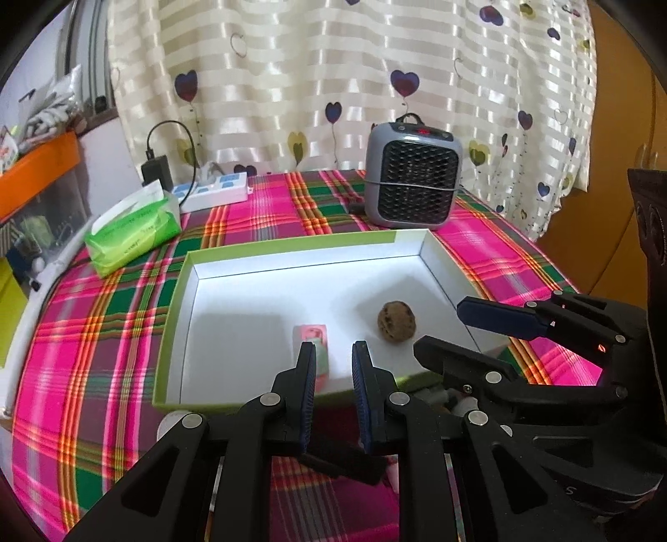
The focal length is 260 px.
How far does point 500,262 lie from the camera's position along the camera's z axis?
27.9 centimetres

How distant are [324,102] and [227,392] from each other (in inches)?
18.53

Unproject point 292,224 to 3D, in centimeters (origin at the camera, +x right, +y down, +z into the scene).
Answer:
(-5.2, -7.4, 31.7)

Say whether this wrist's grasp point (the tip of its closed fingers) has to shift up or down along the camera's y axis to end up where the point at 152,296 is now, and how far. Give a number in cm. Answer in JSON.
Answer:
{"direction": "up", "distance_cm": 2.2}

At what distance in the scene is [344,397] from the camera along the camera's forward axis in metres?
0.137

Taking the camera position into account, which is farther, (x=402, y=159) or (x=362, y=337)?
(x=402, y=159)

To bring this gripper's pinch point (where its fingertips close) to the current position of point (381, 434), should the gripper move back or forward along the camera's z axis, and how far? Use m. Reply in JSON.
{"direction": "back", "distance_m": 0.064}

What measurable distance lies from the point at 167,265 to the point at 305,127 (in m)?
0.350

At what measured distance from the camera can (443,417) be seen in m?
0.070

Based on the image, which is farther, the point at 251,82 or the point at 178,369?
the point at 251,82

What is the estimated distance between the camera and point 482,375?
0.092 metres

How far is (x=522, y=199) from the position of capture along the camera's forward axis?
0.676 m

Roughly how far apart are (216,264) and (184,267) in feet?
0.115

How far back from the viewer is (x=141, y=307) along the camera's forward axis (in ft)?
0.667

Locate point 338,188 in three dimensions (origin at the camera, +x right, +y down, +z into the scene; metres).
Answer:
(0.008, -0.161, 0.415)

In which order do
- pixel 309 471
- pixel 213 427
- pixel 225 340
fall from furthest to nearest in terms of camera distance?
pixel 225 340
pixel 309 471
pixel 213 427

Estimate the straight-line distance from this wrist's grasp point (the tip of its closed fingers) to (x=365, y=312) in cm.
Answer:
8.8

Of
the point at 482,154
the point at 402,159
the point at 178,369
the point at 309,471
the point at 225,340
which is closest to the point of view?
the point at 309,471

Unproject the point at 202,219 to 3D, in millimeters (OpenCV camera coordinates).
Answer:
(-186, -90, 325)

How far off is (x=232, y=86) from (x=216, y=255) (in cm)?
33.3

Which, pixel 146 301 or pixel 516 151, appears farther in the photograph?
pixel 516 151

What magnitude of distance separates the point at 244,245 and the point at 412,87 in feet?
1.625

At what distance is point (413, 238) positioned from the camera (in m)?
0.256

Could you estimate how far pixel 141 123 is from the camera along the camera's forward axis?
12.00 inches

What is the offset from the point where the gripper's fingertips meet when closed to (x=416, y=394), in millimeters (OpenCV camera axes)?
(55, 38, 22)

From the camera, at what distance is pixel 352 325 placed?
0.666 ft

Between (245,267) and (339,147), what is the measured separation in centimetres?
35.8
